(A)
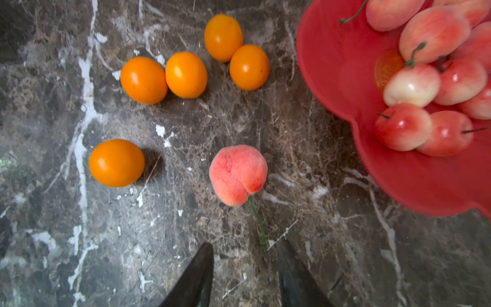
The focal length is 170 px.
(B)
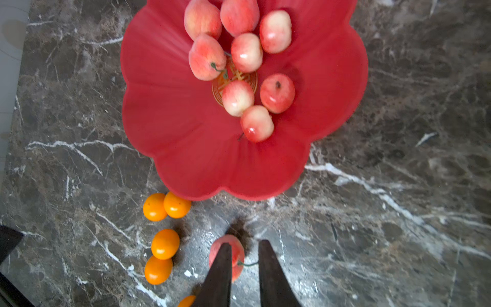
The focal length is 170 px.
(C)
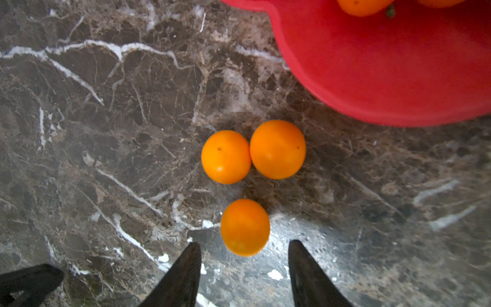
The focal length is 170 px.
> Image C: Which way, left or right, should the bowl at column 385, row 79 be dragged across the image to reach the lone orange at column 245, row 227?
Left.
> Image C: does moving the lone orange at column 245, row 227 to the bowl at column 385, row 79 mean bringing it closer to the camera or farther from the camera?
Closer.
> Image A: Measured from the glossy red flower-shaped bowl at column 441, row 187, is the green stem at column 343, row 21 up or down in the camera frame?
Up.
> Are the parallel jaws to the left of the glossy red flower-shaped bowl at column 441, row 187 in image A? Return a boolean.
True
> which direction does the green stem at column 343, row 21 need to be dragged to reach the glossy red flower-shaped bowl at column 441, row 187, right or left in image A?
Right.
